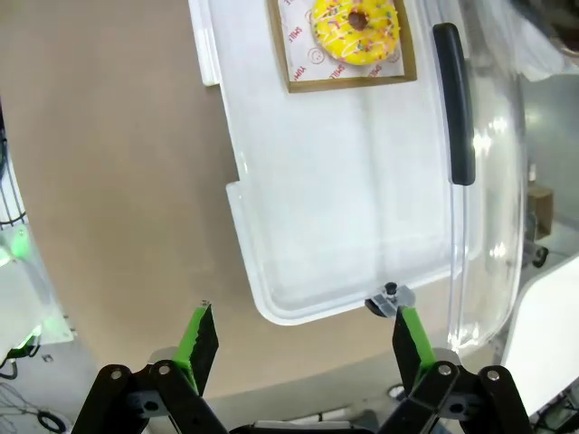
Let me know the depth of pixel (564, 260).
Roughly 54.7 cm.
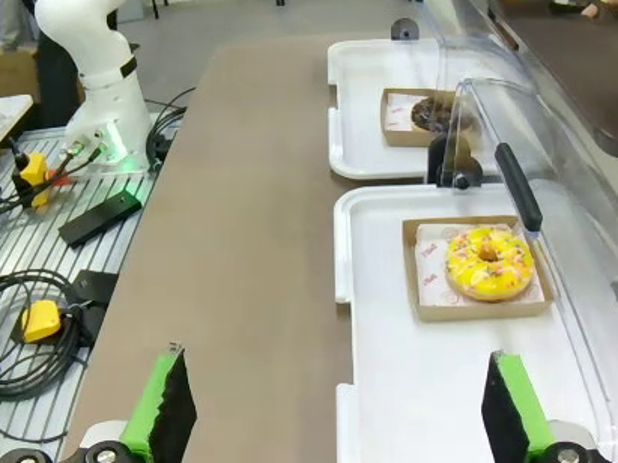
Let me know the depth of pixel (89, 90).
Roughly 97.7 cm.
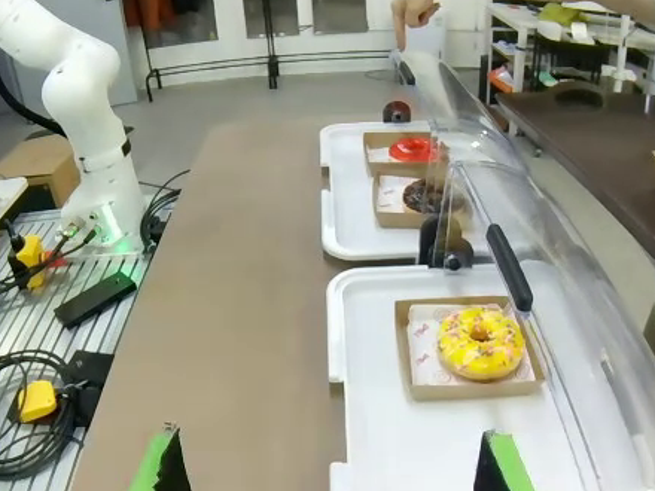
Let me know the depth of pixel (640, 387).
Roughly 31.6 cm.
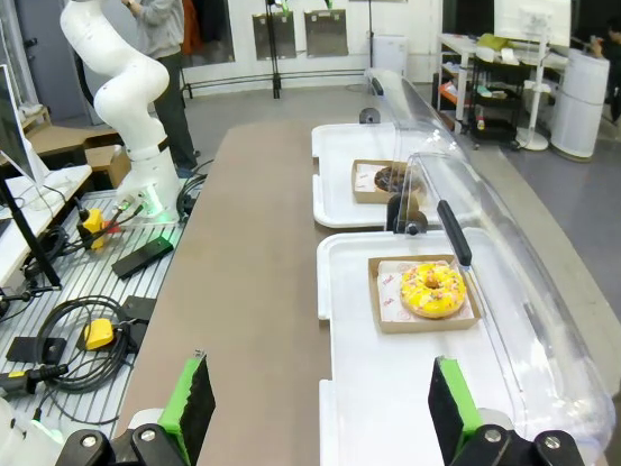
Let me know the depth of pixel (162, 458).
Roughly 8.5 cm.
